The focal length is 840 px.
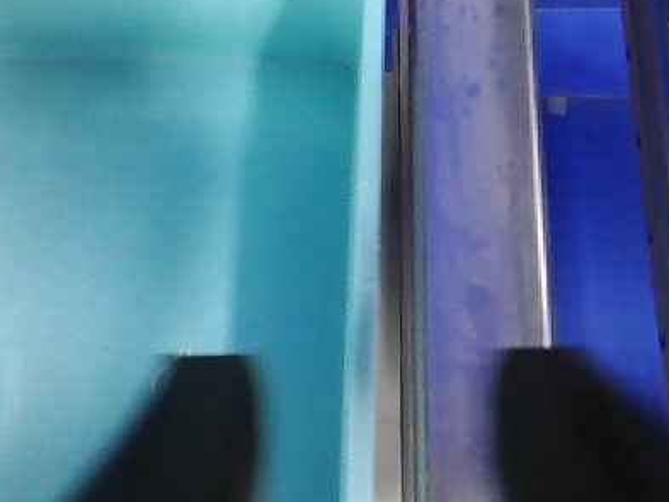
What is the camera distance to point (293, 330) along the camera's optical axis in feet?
0.872

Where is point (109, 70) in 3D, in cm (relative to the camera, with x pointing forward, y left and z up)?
(28.3, 7.5, 6.1)

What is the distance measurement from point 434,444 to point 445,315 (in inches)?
1.37

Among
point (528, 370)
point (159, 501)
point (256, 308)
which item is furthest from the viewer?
point (256, 308)

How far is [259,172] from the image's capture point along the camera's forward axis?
277mm

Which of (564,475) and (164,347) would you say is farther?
(164,347)

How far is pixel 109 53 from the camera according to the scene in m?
0.276

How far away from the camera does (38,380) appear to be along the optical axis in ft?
0.858

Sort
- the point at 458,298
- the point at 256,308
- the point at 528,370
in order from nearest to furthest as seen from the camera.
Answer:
1. the point at 528,370
2. the point at 458,298
3. the point at 256,308

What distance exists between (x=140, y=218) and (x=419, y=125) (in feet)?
0.306

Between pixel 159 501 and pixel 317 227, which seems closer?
pixel 159 501

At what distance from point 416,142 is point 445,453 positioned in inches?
3.61

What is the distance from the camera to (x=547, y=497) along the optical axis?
3.76 inches

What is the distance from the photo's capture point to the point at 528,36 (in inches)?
9.76

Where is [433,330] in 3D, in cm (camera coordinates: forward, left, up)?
(23.5, -2.7, -2.2)

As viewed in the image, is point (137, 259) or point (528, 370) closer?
point (528, 370)

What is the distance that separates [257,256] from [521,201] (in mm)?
86

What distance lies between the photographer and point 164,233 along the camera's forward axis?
27.0cm

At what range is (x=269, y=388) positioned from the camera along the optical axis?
26.5 centimetres

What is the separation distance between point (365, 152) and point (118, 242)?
98 mm

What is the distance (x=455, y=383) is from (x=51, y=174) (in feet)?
0.468

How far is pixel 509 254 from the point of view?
23.3 centimetres

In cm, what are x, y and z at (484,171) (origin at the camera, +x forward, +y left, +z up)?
(23.9, -4.3, 2.3)
